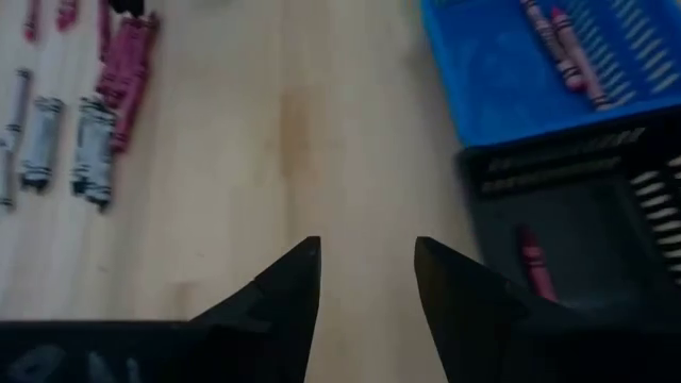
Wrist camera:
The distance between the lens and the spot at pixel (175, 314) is 23.0 centimeters.
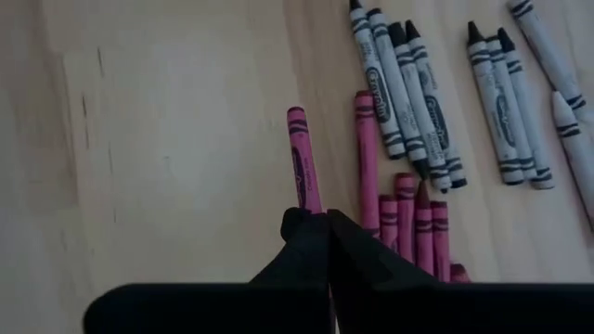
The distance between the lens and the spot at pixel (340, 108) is 15.6 centimeters.
